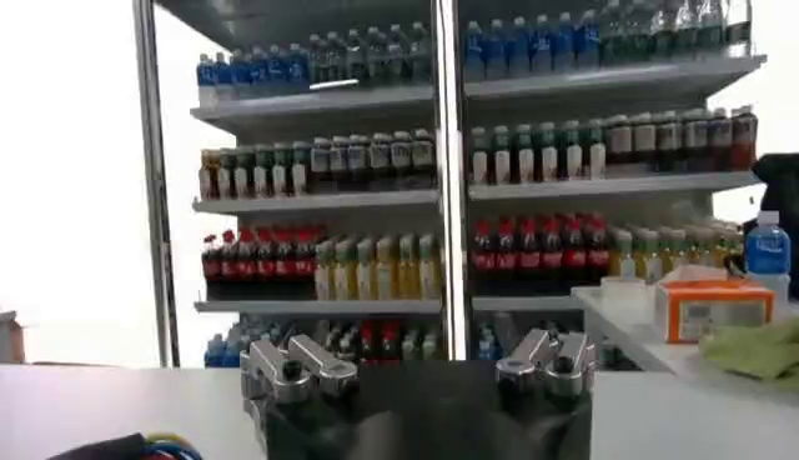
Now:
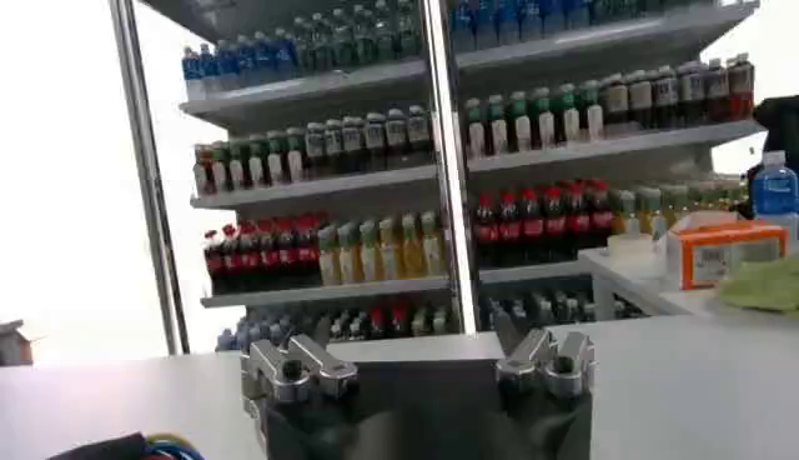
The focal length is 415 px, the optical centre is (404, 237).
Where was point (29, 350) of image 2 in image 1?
[21, 338]
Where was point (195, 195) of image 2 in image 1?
[198, 199]
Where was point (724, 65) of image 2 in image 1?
[729, 115]
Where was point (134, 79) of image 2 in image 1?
[149, 78]
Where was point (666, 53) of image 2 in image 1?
[672, 97]
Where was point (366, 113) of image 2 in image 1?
[373, 132]
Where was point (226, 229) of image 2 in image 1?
[226, 235]
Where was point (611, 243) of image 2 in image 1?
[604, 284]
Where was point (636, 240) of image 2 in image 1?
[628, 284]
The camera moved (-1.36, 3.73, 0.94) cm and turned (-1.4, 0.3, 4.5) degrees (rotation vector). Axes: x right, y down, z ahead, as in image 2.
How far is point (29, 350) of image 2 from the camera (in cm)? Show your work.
Match in image 1: (21, 338)
Lens distortion: small
Corrected for the turn = (21, 338) rotated by (1.4, -0.3, -4.5) degrees = (28, 357)
Parallax in y = 357 − 350 = 7 px, too small to triangulate
Depth ≈ 242.2 cm
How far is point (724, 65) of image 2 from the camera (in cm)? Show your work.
Match in image 1: (729, 115)
Lens distortion: small
Corrected for the turn = (729, 115) rotated by (1.4, -0.3, -4.5) degrees = (717, 79)
Parallax in y = 79 − 65 = 14 px
Pixels from centre = 79 − 237 = -158 px
Depth = (focal length × move down − pixels from centre × move ahead) / parallax = (415 × 3.73 − (-158) × 0.94) / 14 = (1547.95 − (-148.52)) / 14 = 1696.47 / 14 = 121.2 cm
